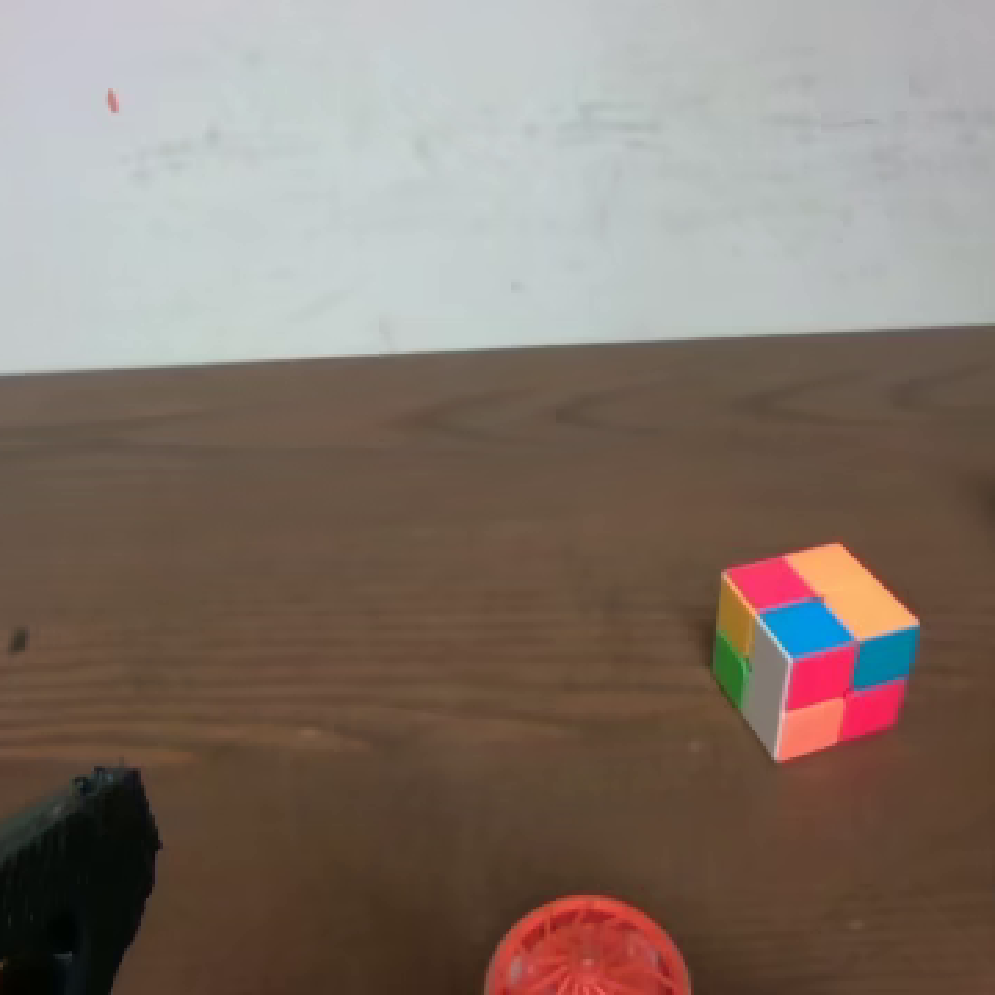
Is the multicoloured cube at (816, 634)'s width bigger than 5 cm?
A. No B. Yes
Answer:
B
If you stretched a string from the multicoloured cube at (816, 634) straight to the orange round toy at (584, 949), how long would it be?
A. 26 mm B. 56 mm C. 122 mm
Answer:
C
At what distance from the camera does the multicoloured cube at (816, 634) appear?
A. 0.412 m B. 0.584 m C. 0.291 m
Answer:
C
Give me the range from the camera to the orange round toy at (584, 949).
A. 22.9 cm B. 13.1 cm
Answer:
A
